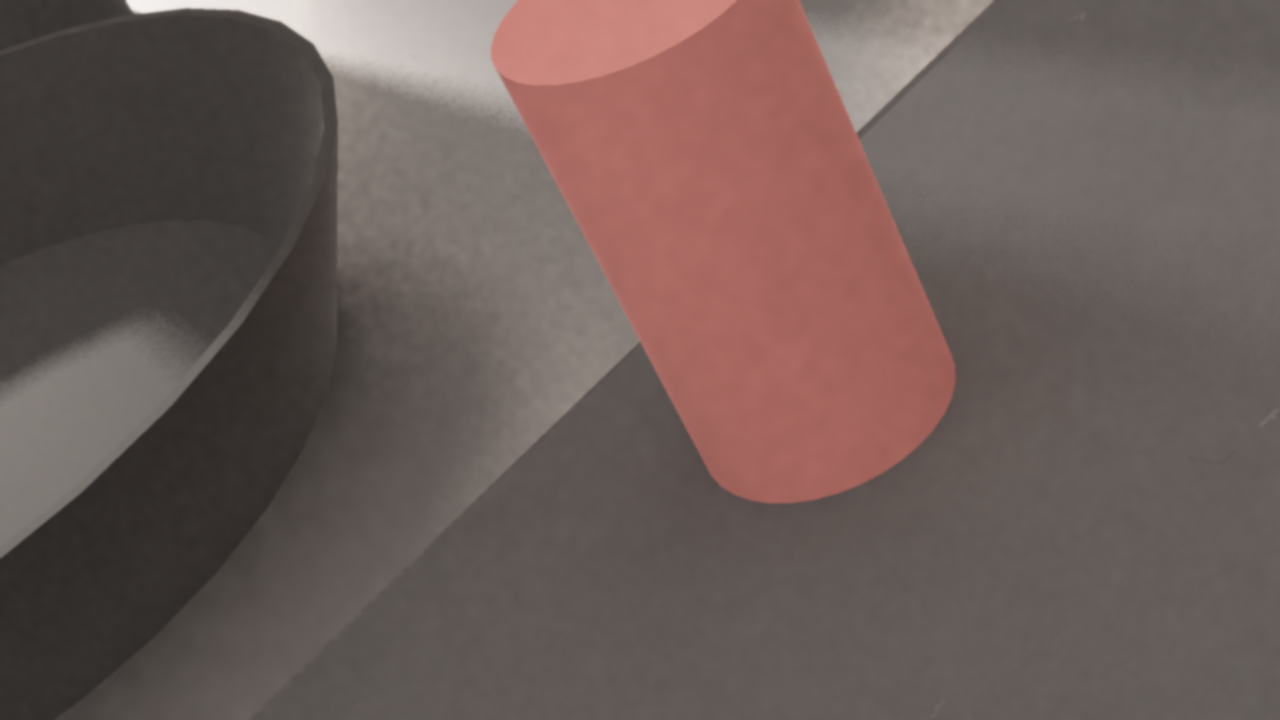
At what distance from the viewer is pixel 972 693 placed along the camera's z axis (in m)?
0.30

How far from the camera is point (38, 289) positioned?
0.52m

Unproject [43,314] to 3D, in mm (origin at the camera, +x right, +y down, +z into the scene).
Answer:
(-138, -11, 509)

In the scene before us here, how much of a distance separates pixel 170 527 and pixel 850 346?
0.13m

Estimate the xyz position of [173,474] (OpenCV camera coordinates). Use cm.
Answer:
(-8.0, 2.0, 37.5)

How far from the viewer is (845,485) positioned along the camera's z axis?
1.144 ft

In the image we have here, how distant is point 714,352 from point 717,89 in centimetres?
4.5

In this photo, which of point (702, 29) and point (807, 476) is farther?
point (807, 476)

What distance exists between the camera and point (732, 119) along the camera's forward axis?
31.2cm

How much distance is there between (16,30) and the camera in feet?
1.98

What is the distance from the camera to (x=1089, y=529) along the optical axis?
12.59 inches

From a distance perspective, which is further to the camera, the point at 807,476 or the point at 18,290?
the point at 18,290

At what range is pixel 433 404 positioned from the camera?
41.8 cm

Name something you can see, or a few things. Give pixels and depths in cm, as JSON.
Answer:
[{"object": "cylinder", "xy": [736, 231], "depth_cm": 32.1}]

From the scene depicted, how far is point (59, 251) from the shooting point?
533 millimetres

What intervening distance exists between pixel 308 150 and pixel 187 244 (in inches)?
2.49

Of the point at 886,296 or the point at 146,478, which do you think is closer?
the point at 886,296

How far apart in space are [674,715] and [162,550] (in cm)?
10.8
